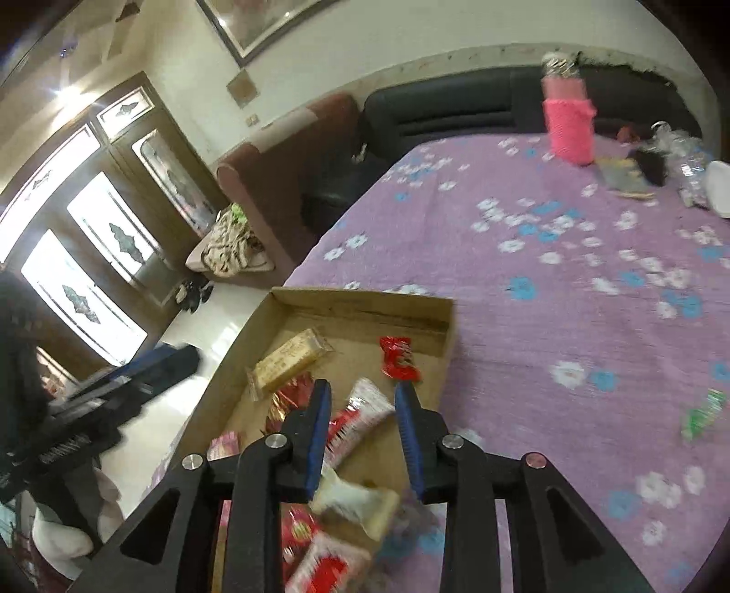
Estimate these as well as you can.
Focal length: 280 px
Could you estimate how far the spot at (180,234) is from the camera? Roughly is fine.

The depth is 2480 mm.

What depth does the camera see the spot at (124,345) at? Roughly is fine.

It's about 2135 mm away.

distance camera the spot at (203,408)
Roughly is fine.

Estimated at 240 mm.

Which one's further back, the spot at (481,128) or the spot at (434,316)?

The spot at (481,128), by depth.

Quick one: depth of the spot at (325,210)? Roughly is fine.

Its depth is about 1252 mm.

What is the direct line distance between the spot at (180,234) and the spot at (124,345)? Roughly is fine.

They're about 1340 mm apart.

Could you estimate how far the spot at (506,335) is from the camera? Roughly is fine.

Roughly 204 mm from the viewpoint.

